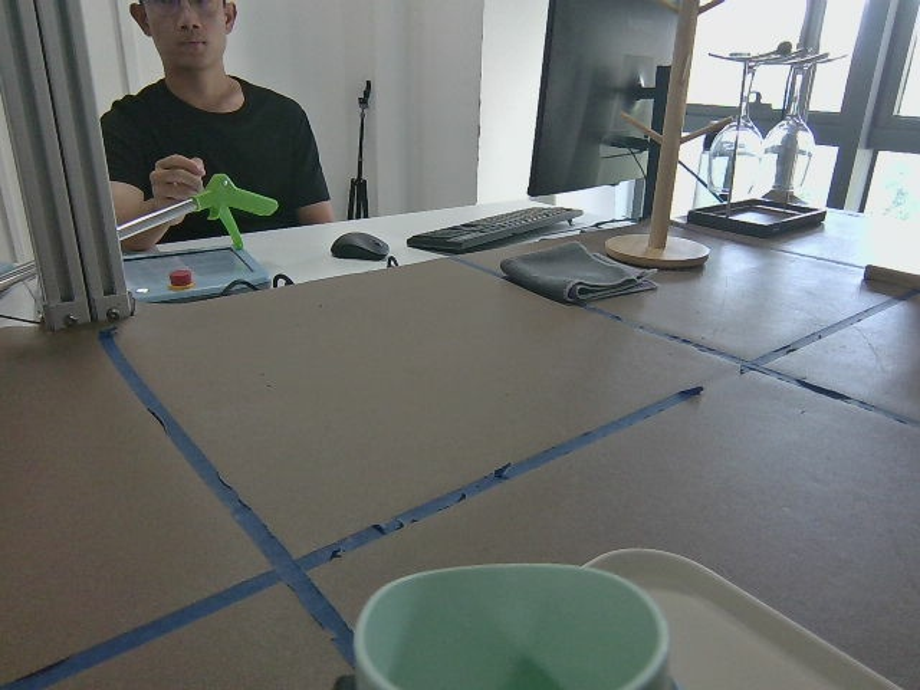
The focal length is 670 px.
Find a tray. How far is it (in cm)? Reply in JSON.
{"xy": [752, 216], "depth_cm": 105.9}
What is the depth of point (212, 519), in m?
0.335
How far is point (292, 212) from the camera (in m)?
1.536
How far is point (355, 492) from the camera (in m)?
0.361
